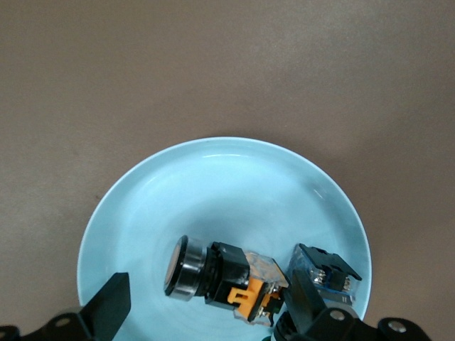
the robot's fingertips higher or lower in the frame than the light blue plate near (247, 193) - lower
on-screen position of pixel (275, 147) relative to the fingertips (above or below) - above
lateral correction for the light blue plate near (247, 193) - right by 0.022 meters
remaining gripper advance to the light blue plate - 0.023 meters
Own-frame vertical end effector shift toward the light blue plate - up
